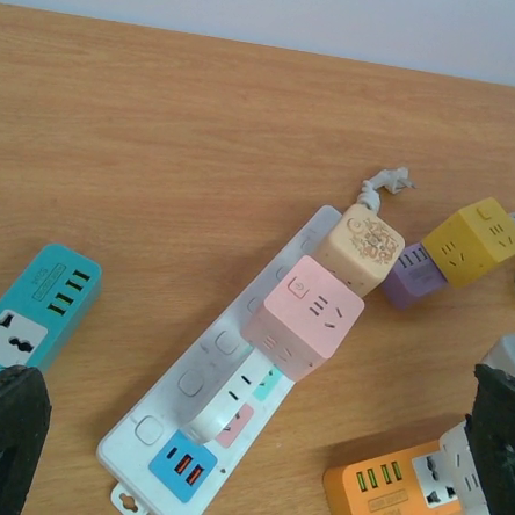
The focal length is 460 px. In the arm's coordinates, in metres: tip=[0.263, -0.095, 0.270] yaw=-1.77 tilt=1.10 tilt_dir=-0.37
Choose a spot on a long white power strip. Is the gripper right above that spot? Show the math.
Long white power strip: at (146, 448)
Where the gripper would land: (136, 494)
Gap right in the image ≈ 0.003 m
Gap up in the image ≈ 0.026 m
Image right, in the arm's axes = (cos(yaw), sin(yaw)) = (cos(-1.77), sin(-1.77)) = (-0.198, -0.980)
Image up, in the arm's axes = (-sin(yaw), cos(yaw)) = (0.980, -0.198)
Move = gap right × image right + gap up × image up = 0.003 × (-0.198, -0.980) + 0.026 × (0.980, -0.198) = (0.025, -0.008) m
Target = tip + move = (0.263, -0.095) + (0.025, -0.008) = (0.288, -0.103) m
Distance to move = √(0.025² + (-0.008)²) = 0.026 m
Lined up (within 0.02 m)? 0.026 ≥ 0.02, so no
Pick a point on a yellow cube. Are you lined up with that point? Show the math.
Yellow cube: at (479, 237)
Where the gripper would land: (136, 494)
Gap right in the image ≈ 0.262 m
Gap up in the image ≈ 0.206 m
Image right, in the arm's axes = (cos(yaw), sin(yaw)) = (cos(-1.77), sin(-1.77)) = (-0.198, -0.980)
Image up, in the arm's axes = (-sin(yaw), cos(yaw)) = (0.980, -0.198)
Move = gap right × image right + gap up × image up = 0.262 × (-0.198, -0.980) + 0.206 × (0.980, -0.198) = (0.150, -0.298) m
Target = tip + move = (0.263, -0.095) + (0.150, -0.298) = (0.413, -0.393) m
Distance to move = √(0.150² + (-0.298)²) = 0.334 m
Lined up (within 0.02 m)? 0.334 ≥ 0.02, so no
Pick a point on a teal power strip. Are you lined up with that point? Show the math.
Teal power strip: at (26, 329)
Where the gripper would land: (136, 494)
Gap right in the image ≈ -0.089 m
Gap up in the image ≈ 0.094 m
Image right, in the arm's axes = (cos(yaw), sin(yaw)) = (cos(-1.77), sin(-1.77)) = (-0.198, -0.980)
Image up, in the arm's axes = (-sin(yaw), cos(yaw)) = (0.980, -0.198)
Move = gap right × image right + gap up × image up = -0.089 × (-0.198, -0.980) + 0.094 × (0.980, -0.198) = (0.110, 0.069) m
Target = tip + move = (0.263, -0.095) + (0.110, 0.069) = (0.373, -0.026) m
Distance to move = √(0.110² + 0.069²) = 0.130 m
Lined up (within 0.02 m)? 0.130 ≥ 0.02, so no
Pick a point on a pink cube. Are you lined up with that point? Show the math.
Pink cube: at (306, 317)
Where the gripper would land: (136, 494)
Gap right in the image ≈ 0.092 m
Gap up in the image ≈ 0.106 m
Image right, in the arm's axes = (cos(yaw), sin(yaw)) = (cos(-1.77), sin(-1.77)) = (-0.198, -0.980)
Image up, in the arm's axes = (-sin(yaw), cos(yaw)) = (0.980, -0.198)
Move = gap right × image right + gap up × image up = 0.092 × (-0.198, -0.980) + 0.106 × (0.980, -0.198) = (0.086, -0.111) m
Target = tip + move = (0.263, -0.095) + (0.086, -0.111) = (0.349, -0.206) m
Distance to move = √(0.086² + (-0.111)²) = 0.140 m
Lined up (within 0.02 m)? 0.140 ≥ 0.02, so no
